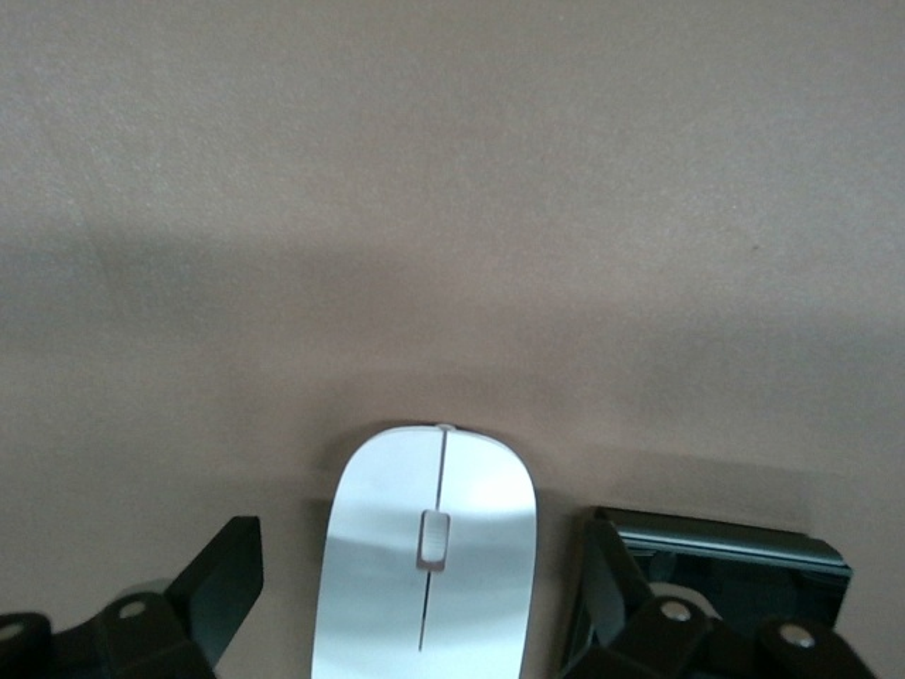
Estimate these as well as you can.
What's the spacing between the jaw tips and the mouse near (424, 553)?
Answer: 2.3 cm
